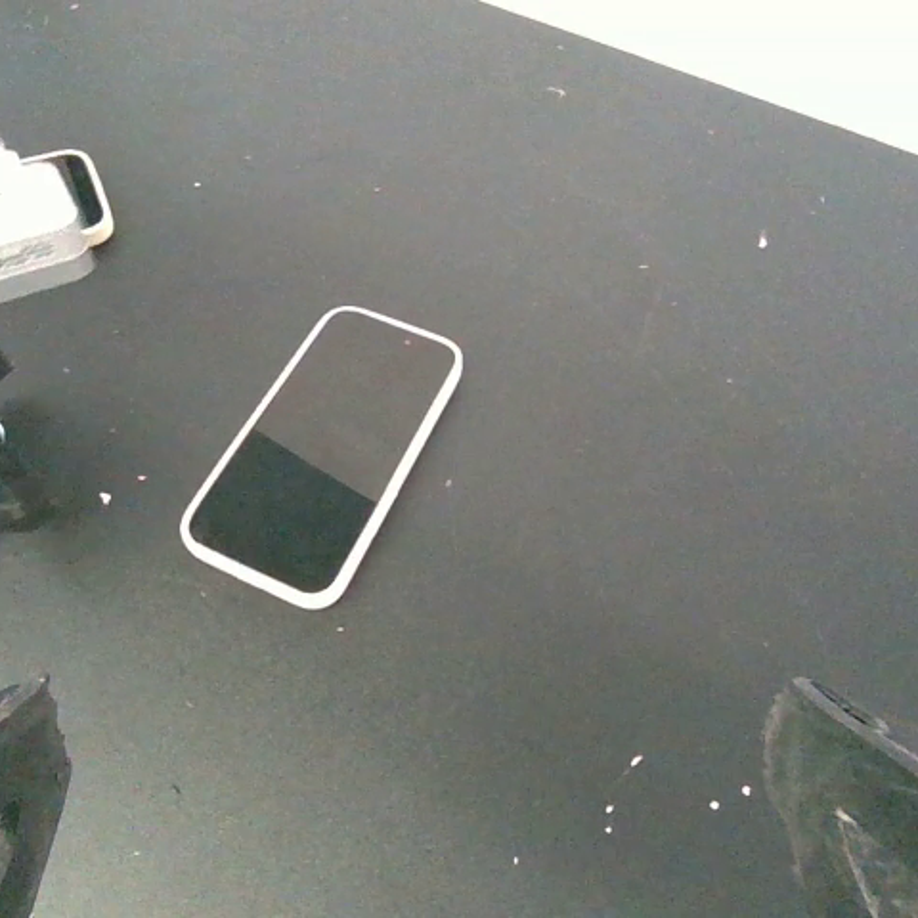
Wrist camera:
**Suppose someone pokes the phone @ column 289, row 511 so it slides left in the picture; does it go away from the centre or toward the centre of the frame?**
away from the centre

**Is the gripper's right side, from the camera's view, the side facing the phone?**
no

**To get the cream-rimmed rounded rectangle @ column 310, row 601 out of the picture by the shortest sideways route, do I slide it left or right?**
left

